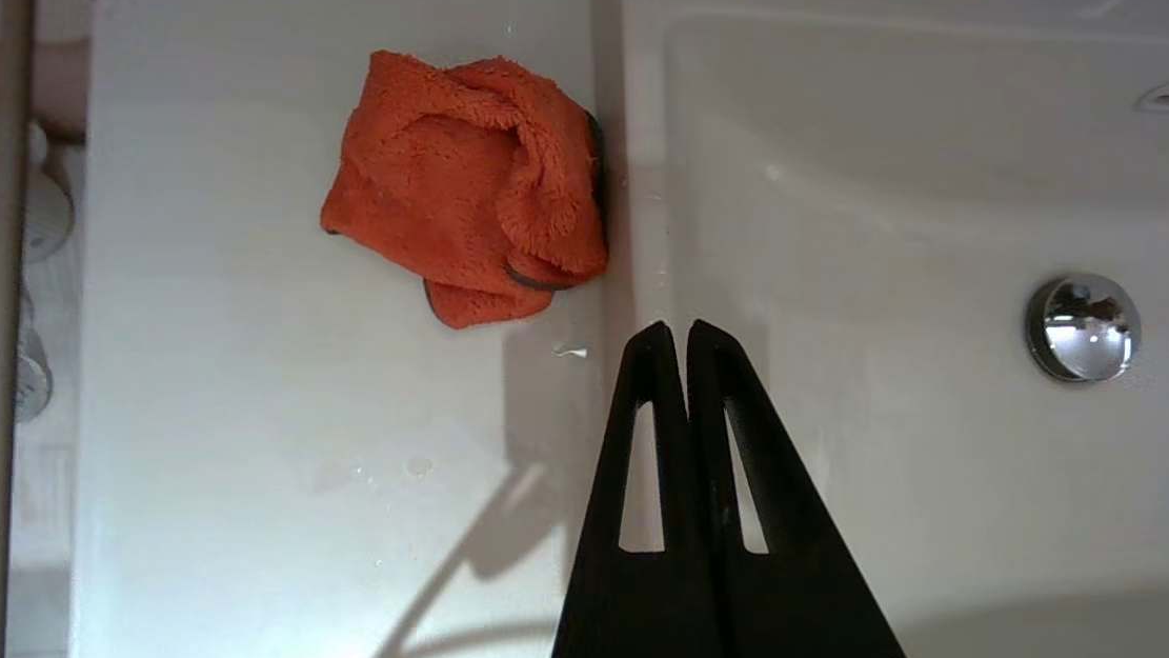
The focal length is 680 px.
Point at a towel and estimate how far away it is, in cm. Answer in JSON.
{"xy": [469, 186], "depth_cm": 27.8}
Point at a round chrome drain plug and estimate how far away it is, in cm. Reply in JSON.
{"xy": [1082, 325], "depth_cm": 40.4}
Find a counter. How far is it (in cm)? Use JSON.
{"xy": [261, 462], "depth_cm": 28.6}
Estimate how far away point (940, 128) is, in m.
0.36
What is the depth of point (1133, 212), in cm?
41.5
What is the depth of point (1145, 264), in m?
0.42
